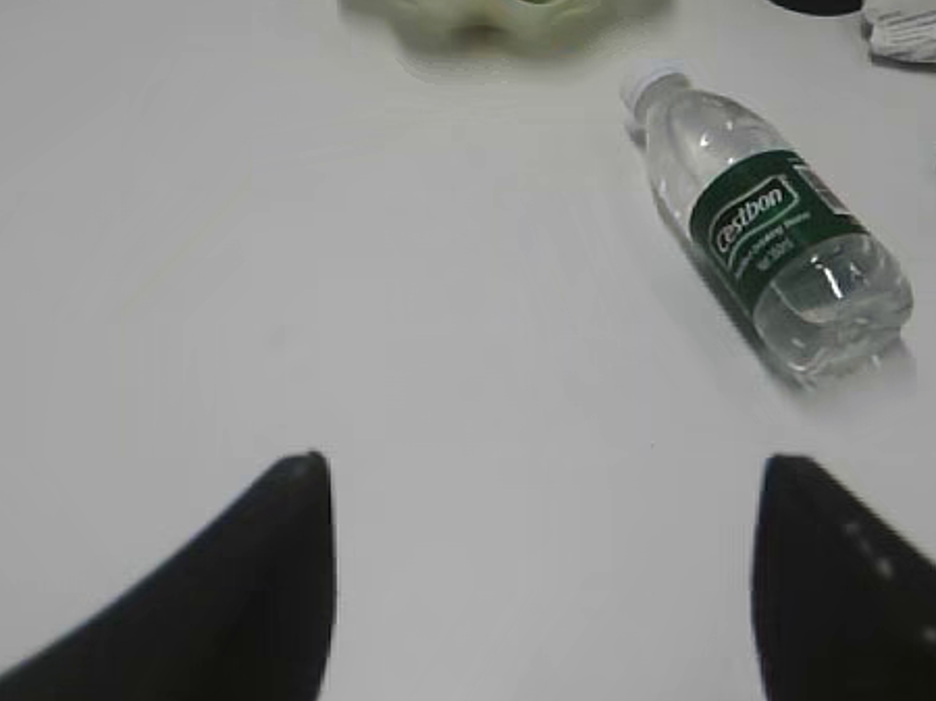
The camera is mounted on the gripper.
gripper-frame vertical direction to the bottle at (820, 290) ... down
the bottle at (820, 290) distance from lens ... 39.4 centimeters
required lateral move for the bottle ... right
